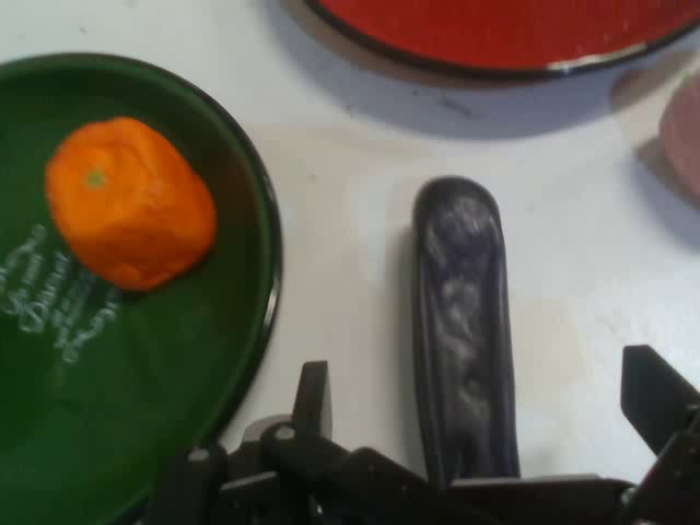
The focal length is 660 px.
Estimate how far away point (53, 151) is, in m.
0.321
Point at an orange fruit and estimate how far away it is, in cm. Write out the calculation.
Position in the image: (132, 208)
Edge pixels: (70, 134), (183, 272)
Size in the image = sqrt((183 - 70)^2 + (272 - 134)^2) = 178 px
Physical size: about 7.1 cm
Depth = focal length * physical size / size in the image = 660 * 7.1 / 178 = 26.3 cm
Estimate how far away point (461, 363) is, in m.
0.231
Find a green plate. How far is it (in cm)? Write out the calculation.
Position in the image: (115, 380)
Edge pixels: (140, 62), (140, 502)
Size in the image = 502 - 62 = 440 px
Physical size: about 19.1 cm
Depth = focal length * physical size / size in the image = 660 * 19.1 / 440 = 28.7 cm
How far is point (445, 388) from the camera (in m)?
0.228
